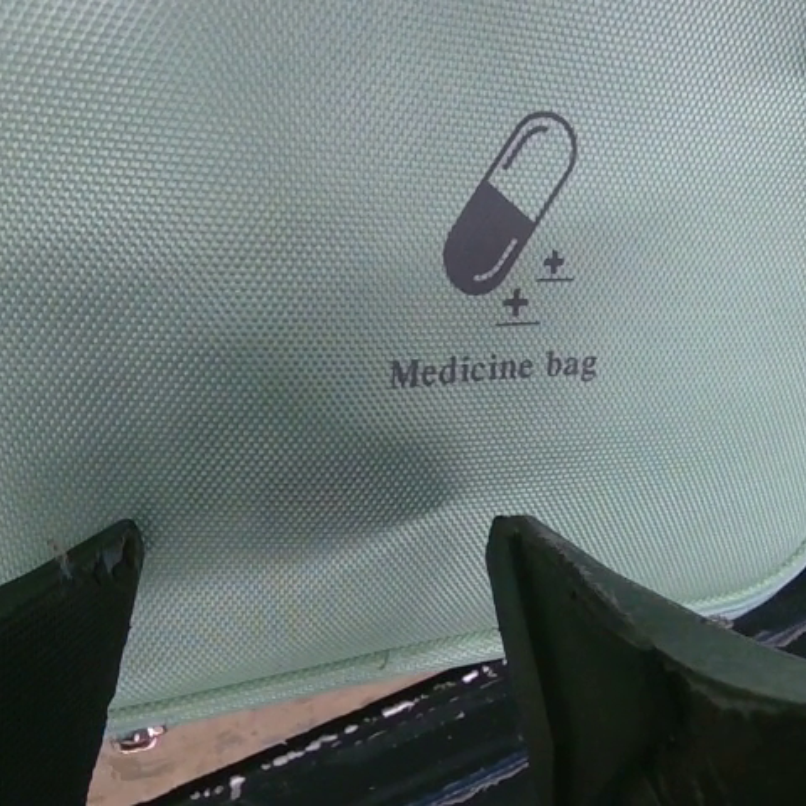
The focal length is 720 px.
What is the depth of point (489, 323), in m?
0.156
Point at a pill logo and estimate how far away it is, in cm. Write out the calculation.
Position in the image: (531, 168)
Edges: (457, 286), (562, 118)
Size in the image = √((562 − 457)² + (286 − 118)²) = 198 px
True size ≈ 4.0 cm
Depth = focal length × true size ÷ size in the image = 720 × 4.0 ÷ 198 = 14.5 cm
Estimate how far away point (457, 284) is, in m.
0.151
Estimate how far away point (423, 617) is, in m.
0.180
